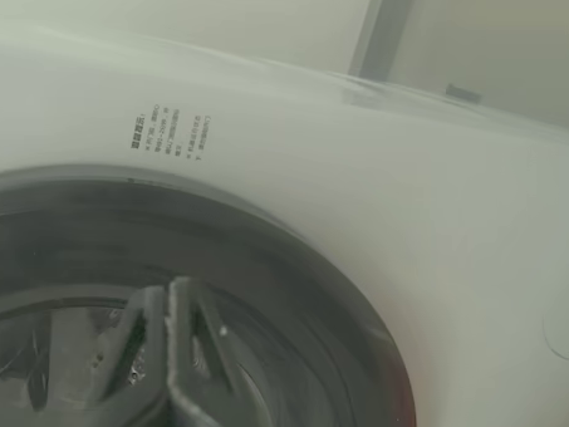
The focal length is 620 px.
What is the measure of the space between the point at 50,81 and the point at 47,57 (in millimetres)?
13

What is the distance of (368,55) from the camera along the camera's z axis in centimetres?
101.8

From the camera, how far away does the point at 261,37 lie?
0.961m

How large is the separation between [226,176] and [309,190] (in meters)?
0.056

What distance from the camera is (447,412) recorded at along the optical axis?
0.510m

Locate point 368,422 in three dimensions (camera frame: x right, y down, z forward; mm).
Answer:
(59, 150, 455)

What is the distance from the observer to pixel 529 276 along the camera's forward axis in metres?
0.486

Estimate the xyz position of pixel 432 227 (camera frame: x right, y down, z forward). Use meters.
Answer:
(0.098, 0.010, 0.448)

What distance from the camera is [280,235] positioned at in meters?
0.374

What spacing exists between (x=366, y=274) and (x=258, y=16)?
61.0 centimetres

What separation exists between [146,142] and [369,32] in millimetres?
705

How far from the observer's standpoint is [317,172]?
410 millimetres

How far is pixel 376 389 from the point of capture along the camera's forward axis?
43.9 centimetres

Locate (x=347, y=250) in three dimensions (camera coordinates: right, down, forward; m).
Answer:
(0.041, 0.025, 0.435)

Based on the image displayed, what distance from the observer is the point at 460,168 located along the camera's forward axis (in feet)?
1.443

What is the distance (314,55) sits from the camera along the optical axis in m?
1.001
